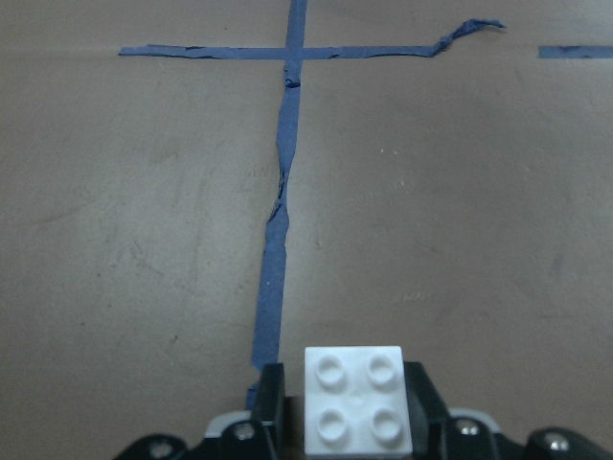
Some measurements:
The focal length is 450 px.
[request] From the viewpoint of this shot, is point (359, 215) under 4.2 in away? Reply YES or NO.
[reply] NO
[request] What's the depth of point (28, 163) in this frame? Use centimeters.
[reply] About 21.9 cm.
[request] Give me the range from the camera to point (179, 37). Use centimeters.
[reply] Looks like 26.4 cm.
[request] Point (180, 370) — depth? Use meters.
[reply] It's about 0.164 m away.
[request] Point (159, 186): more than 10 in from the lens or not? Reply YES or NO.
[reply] NO
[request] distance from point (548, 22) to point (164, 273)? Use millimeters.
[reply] Straight line: 253 mm.
